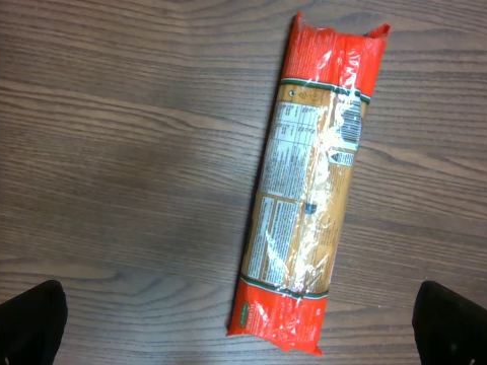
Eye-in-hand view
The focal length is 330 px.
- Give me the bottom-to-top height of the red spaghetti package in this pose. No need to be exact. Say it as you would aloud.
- four centimetres
